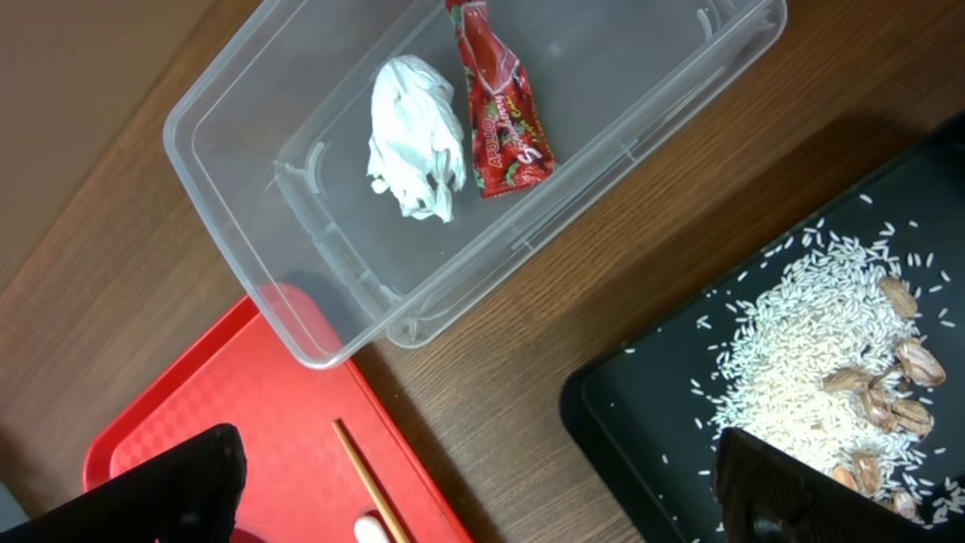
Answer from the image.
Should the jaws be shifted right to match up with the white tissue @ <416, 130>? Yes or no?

No

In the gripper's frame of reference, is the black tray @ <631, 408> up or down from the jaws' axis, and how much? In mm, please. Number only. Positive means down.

134

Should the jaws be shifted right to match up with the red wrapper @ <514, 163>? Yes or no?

Yes

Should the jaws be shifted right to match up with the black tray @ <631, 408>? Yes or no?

Yes

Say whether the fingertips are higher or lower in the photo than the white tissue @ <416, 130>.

Lower

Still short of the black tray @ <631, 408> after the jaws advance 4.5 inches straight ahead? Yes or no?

Yes

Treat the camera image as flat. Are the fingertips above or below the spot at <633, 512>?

Above

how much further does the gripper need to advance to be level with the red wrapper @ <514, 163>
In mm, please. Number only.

231

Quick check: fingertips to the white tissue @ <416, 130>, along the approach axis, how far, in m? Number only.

0.253

